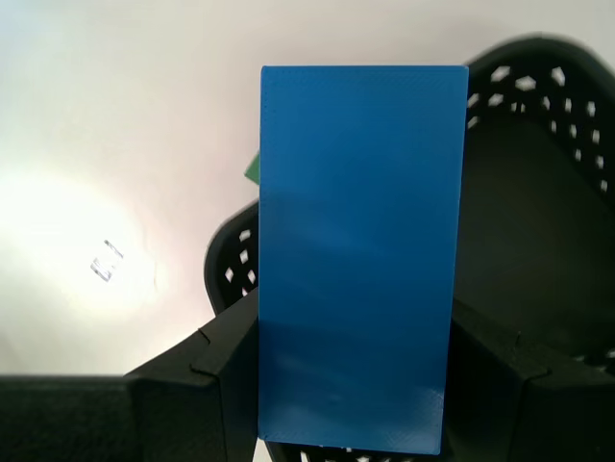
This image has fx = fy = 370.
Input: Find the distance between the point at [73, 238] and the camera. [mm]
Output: Roughly 284 mm
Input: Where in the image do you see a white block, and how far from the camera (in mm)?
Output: No white block visible
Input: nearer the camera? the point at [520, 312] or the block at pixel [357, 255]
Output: The block at pixel [357, 255]
